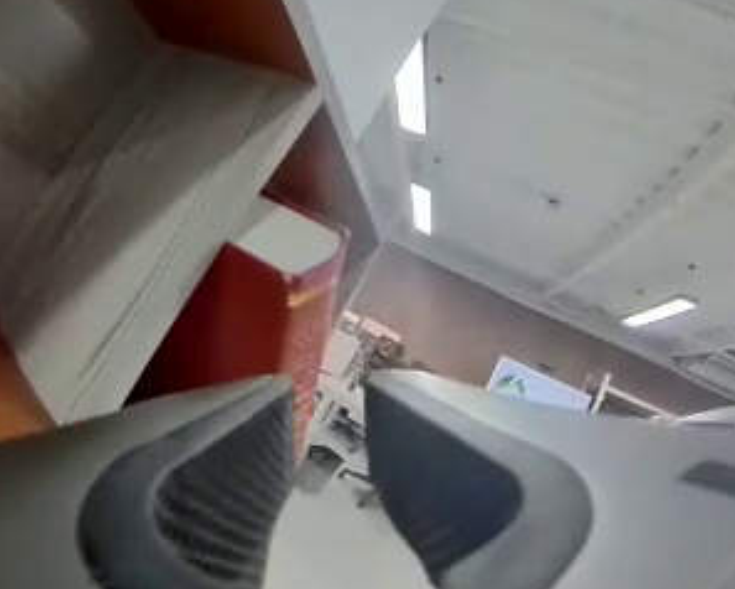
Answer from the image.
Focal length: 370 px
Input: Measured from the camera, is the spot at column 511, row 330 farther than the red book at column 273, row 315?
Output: Yes.
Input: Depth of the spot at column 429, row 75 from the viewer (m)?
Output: 2.252
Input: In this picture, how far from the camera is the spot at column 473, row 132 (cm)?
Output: 264.1
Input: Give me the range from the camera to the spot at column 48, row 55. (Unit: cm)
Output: 12.5
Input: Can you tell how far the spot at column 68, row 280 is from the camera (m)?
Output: 0.148
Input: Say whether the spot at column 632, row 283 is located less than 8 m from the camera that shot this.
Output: Yes.
